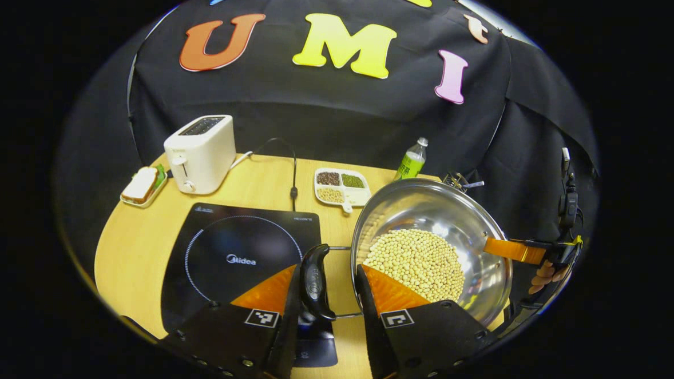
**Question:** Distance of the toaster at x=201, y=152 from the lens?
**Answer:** 0.289 m

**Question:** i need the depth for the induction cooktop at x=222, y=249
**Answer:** 0.228 m

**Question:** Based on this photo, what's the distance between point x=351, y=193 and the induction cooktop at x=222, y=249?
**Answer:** 0.318 m

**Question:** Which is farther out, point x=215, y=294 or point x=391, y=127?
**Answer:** Point x=391, y=127

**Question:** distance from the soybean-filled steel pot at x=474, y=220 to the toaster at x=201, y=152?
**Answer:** 0.503 m

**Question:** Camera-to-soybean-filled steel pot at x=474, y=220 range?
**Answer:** 0.211 m

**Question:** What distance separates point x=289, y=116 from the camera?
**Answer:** 0.554 m

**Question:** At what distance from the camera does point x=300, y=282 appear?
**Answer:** 0.108 m

